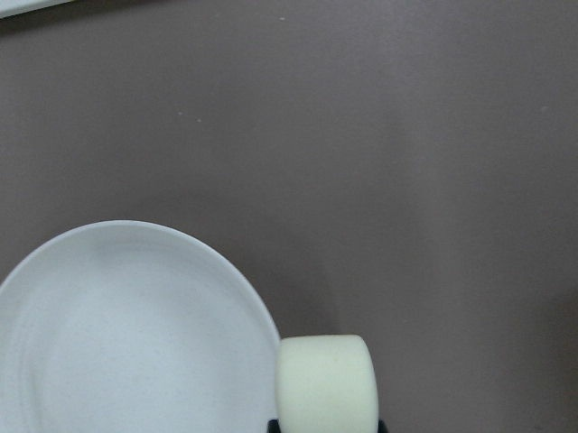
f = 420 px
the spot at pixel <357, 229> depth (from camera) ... 10.3 in
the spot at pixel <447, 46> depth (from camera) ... 10.5 in
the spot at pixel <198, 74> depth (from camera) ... 11.3 in
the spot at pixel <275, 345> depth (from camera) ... 9.5 in
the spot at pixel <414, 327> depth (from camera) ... 9.9 in
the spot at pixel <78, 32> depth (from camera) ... 11.9 in
